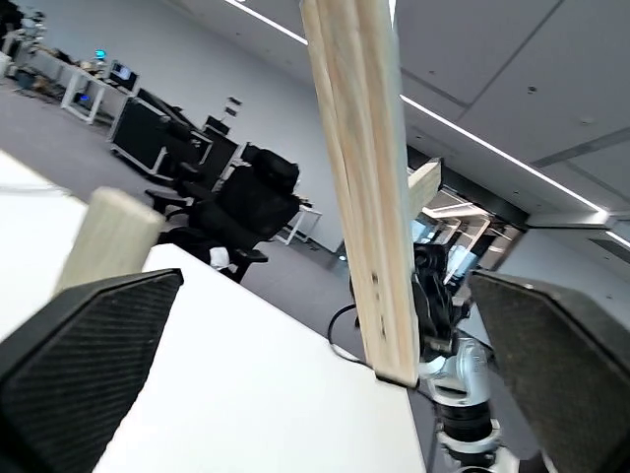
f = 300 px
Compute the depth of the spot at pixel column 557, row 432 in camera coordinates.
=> 60 mm
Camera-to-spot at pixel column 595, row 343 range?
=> 52 mm
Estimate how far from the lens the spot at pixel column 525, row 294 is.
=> 70 mm
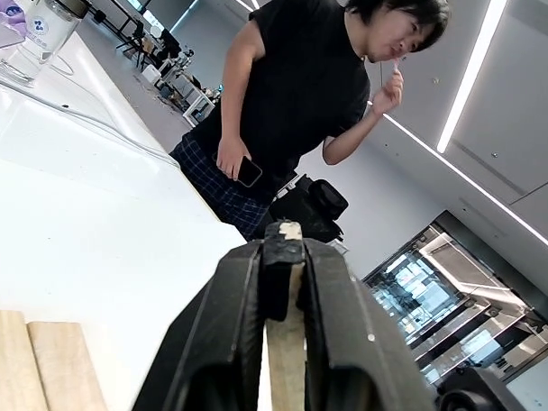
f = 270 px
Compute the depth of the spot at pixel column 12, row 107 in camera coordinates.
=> 425 mm
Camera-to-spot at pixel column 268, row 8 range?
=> 880 mm
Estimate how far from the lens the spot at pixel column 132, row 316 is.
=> 286 mm
